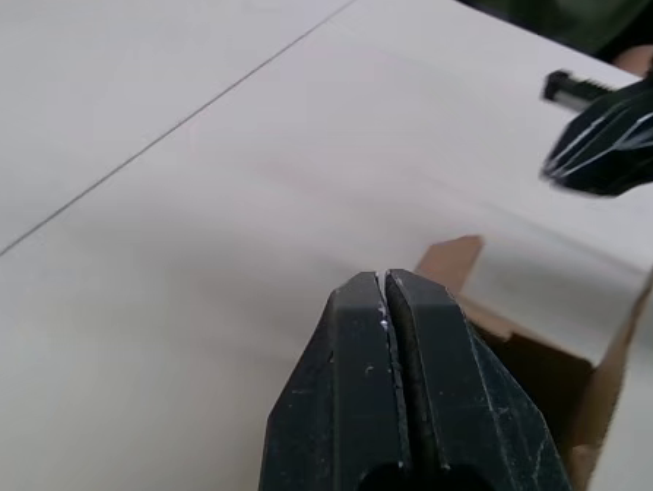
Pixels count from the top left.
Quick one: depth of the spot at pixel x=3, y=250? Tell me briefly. The spot at pixel x=3, y=250 has a depth from the camera of 0.27 m.
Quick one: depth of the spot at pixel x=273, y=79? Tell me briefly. The spot at pixel x=273, y=79 has a depth from the camera of 0.43 m.
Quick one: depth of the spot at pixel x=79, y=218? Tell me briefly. The spot at pixel x=79, y=218 has a depth from the camera of 0.29 m.
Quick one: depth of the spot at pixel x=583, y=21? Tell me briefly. The spot at pixel x=583, y=21 has a depth from the camera of 0.84 m.
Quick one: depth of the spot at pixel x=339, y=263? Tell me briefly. The spot at pixel x=339, y=263 has a depth from the camera of 0.31 m.
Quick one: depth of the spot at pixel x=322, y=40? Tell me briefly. The spot at pixel x=322, y=40 has a depth from the camera of 0.50 m.
